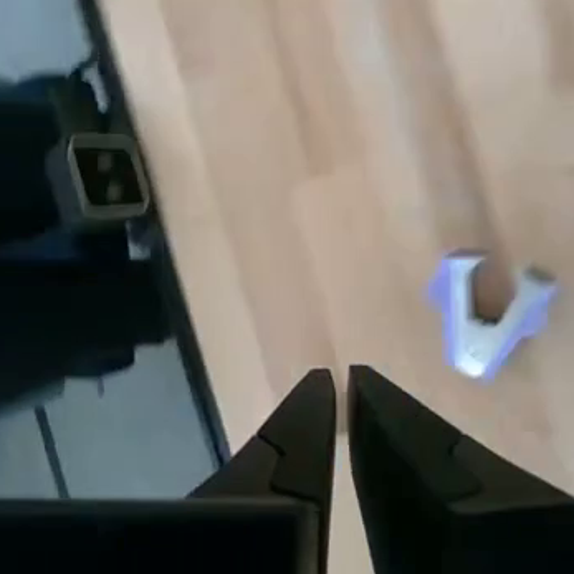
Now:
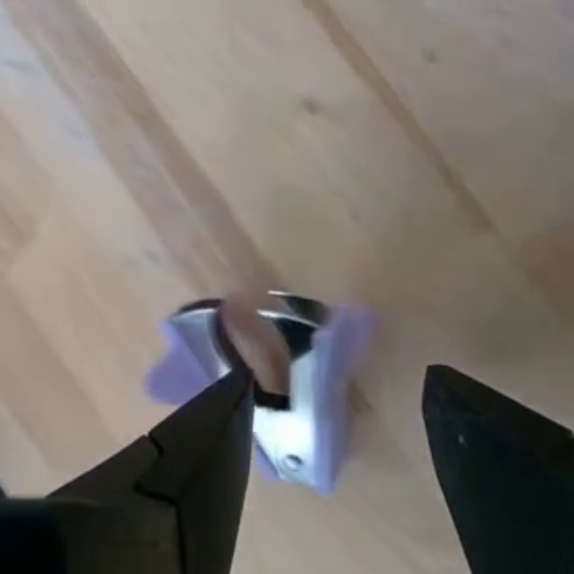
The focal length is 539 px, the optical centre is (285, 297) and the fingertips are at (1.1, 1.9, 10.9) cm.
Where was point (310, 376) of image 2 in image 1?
[520, 310]
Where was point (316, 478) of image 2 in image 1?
[487, 368]
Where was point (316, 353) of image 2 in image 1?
[539, 299]
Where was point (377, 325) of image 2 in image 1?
[563, 292]
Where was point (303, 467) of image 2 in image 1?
[480, 361]
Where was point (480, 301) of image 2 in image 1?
out of view
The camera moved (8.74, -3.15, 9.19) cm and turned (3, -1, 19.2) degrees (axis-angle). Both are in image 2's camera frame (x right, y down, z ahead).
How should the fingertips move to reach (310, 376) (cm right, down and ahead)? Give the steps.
Match in image 1: (520, 310)
Lens distortion: small
Without the rotation = (520, 310) rotated by (-3, 1, -19.2) degrees = (527, 258)
Parallax in x = 527 - 310 = 217 px
Pixels from centre = 527 - 285 = 242 px
Depth = (focal length · move right - pixels from centre · move ahead) / parallax = (539 · 8.74 - 242 · 9.19) / 217 = (4710.86 - 2223.98) / 217 = 2486.88 / 217 = 11.5 cm
Right of the camera = (x - centre x) · depth / focal length = (310 - 285) · 11.5 / 539 = 0.5 cm
Down from the camera = (y - centre y) · depth / focal length = (376 - 297) · 11.5 / 539 = 1.7 cm
From the fingertips = (right, down, depth) - fingertips = (0.5, 1.7, 11.5) - (1.1, 1.9, 10.9) = (-0.6, -0.2, 0.6) cm
Is that point where the fingertips would close? maybe
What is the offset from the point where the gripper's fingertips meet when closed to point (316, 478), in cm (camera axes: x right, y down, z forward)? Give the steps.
Match in image 1: (487, 368)
Lens distortion: small
Without the rotation = (487, 368) rotated by (-3, 1, -19.2) degrees = (516, 324)
Parallax in x = 516 - 316 = 200 px
Pixels from centre = 516 - 285 = 231 px
Depth = (focal length · move right - pixels from centre · move ahead) / parallax = (539 · 8.74 - 231 · 9.19) / 200 = (4710.86 - 2122.89) / 200 = 2587.97 / 200 = 12.9 cm
Right of the camera = (x - centre x) · depth / focal length = (316 - 285) · 12.9 / 539 = 0.7 cm
Down from the camera = (y - centre y) · depth / focal length = (478 - 297) · 12.9 / 539 = 4.3 cm
From the fingertips = (right, down, depth) - fingertips = (0.7, 4.3, 12.9) - (1.1, 1.9, 10.9) = (-0.4, 2.4, 2.0) cm
Is that point where the fingertips would close? no
